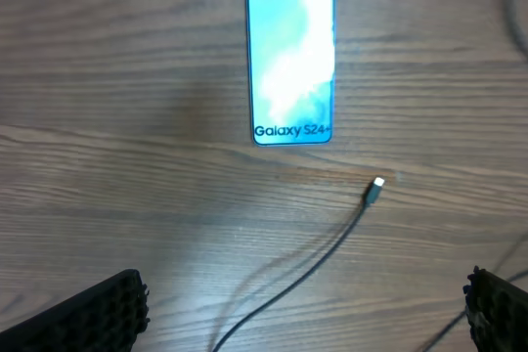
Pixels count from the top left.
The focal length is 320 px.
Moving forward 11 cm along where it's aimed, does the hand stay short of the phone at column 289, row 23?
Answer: yes
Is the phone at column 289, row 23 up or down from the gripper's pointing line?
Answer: up
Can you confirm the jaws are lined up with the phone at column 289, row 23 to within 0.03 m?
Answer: no
